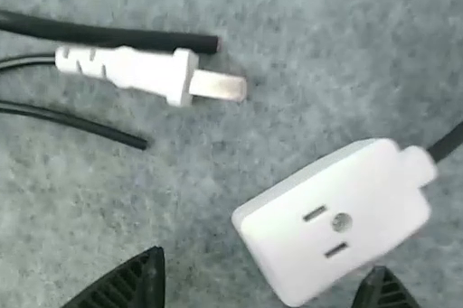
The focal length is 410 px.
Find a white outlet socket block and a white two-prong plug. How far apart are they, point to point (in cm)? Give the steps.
White outlet socket block: pixel (332, 218), depth ≈ 11.0 cm
White two-prong plug: pixel (137, 70), depth ≈ 10.6 cm
Offset across the image ≈ 6.5 cm
Depth offset = 11.0 − 10.6 = 0.4 cm
Straight-line distance = √(offset across the image² + depth offset²) = √(6.5² + 0.4²) = 6.5 cm
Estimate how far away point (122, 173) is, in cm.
12.5
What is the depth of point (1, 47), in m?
0.120
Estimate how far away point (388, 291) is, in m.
0.110
